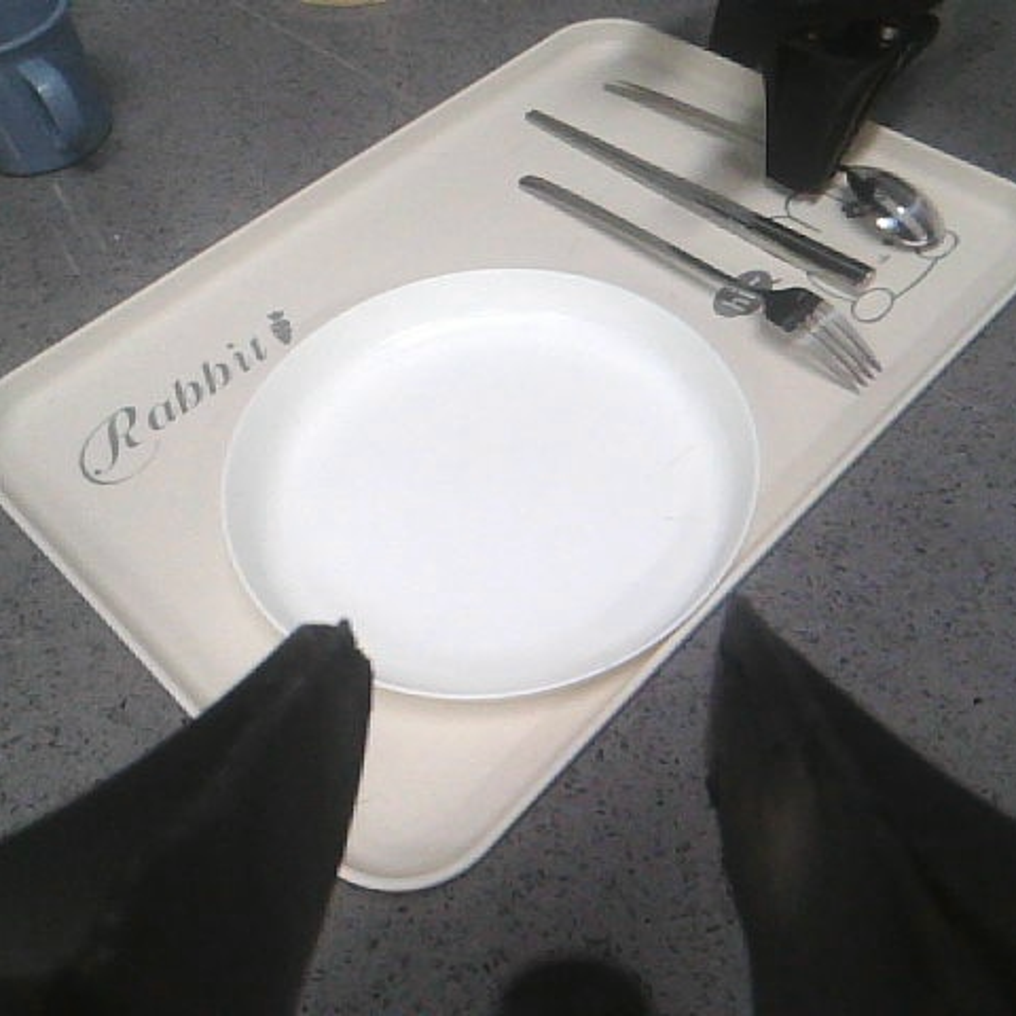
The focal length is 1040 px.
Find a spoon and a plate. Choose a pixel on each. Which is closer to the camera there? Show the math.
Spoon: pixel (887, 202), depth: about 44.2 cm
Plate: pixel (498, 470), depth: about 37.4 cm
Comparison: 37.4 < 44.2
Answer: plate
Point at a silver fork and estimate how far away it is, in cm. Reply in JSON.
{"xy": [794, 307], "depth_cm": 39.8}
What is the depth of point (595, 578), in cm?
34.4
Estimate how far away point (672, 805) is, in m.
0.302
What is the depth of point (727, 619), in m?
0.123
